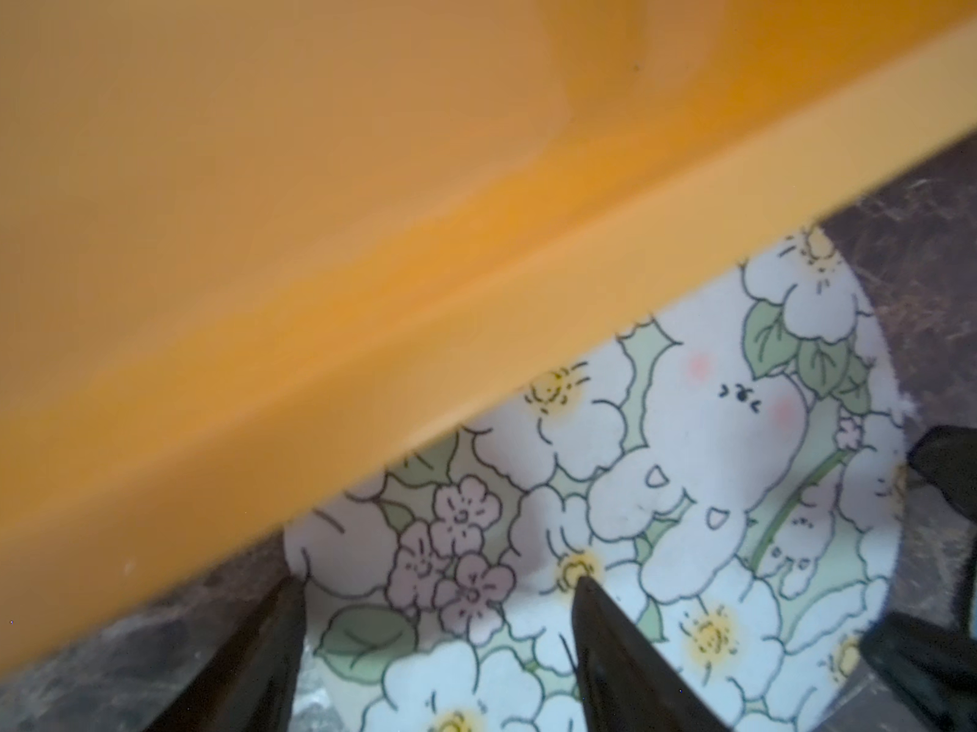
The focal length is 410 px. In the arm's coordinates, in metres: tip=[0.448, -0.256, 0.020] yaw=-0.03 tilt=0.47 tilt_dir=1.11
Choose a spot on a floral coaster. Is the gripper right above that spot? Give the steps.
Floral coaster: at (692, 468)
Going straight down, the gripper lands at: (435, 580)
Offset right in the image: about 0.071 m
Offset up in the image: about 0.022 m
Image right, in the arm's axes = (cos(yaw), sin(yaw)) = (cos(-0.03), sin(-0.03)) = (1.000, -0.030)
Image up, in the arm's axes = (-sin(yaw), cos(yaw)) = (0.030, 1.000)
Move = offset right * image right + offset up * image up = 0.071 * (1.000, -0.030) + 0.022 * (0.030, 1.000) = (0.072, 0.020) m
Target = tip + move = (0.448, -0.256) + (0.072, 0.020) = (0.520, -0.236) m
Distance to move = sqrt(0.072^2 + 0.020^2) = 0.075 m
Lined up (within 0.02 m)? 0.075 >= 0.02, so no
